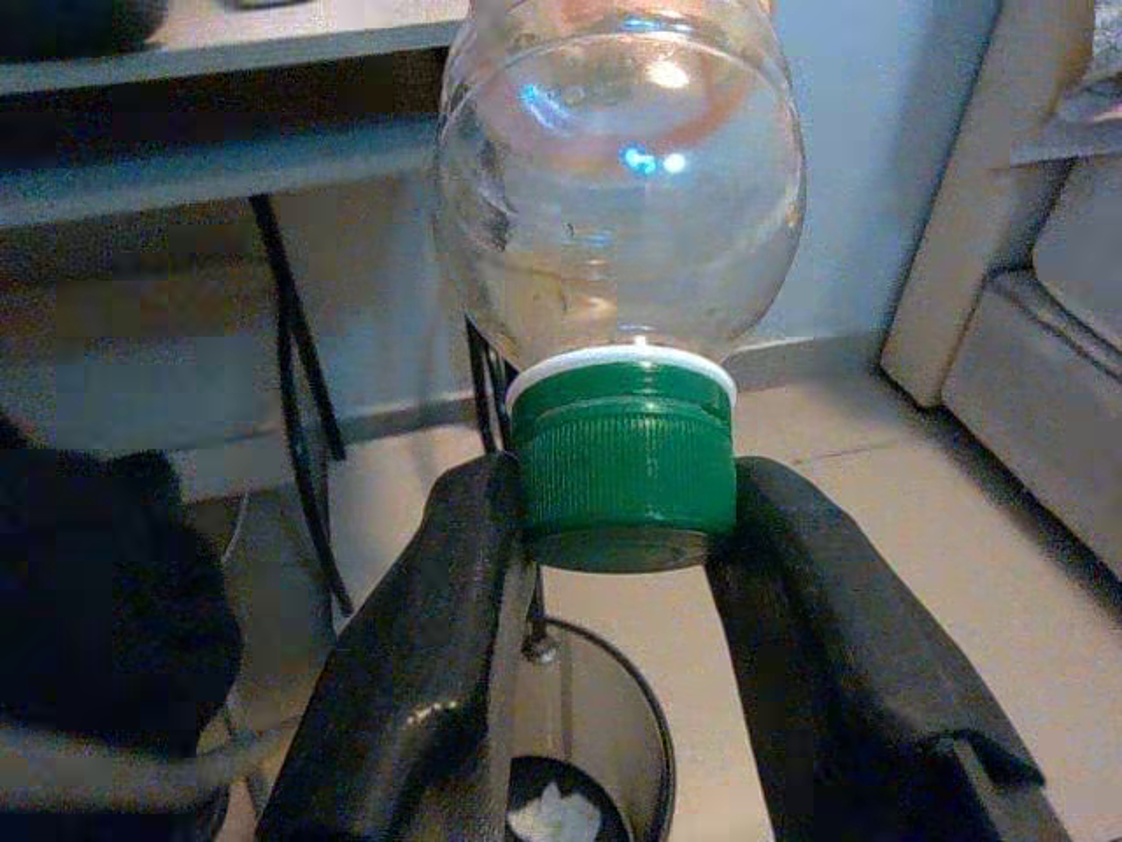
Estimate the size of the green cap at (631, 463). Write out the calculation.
Real size ≈ 2.7 cm
Edges: (521, 471), (732, 457)
Size in pixels = √((732 − 521)² + (471 − 457)²) = 211 px
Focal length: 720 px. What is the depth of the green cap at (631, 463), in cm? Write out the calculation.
Depth = focal length × real size / size in pixels = 720 × 2.7 / 211 = 9.2 cm
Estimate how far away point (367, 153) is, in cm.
40.9
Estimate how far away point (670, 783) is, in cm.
51.9
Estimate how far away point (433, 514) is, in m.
0.08
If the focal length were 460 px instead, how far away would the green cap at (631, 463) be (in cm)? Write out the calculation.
Depth = focal length × real size / size in pixels = 460 × 2.7 / 211 = 5.9 cm
